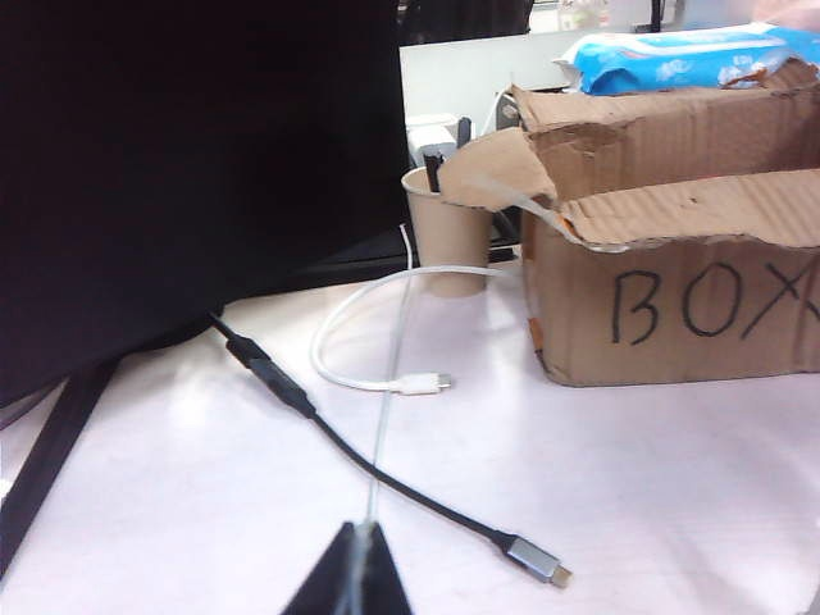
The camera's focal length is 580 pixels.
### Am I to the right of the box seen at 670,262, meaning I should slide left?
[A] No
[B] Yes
[A] No

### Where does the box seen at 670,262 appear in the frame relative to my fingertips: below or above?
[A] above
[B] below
[A] above

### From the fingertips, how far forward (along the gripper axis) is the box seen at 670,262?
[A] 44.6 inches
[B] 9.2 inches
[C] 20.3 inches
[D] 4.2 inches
[B] 9.2 inches

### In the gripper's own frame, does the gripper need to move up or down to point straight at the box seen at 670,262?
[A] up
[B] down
[B] down

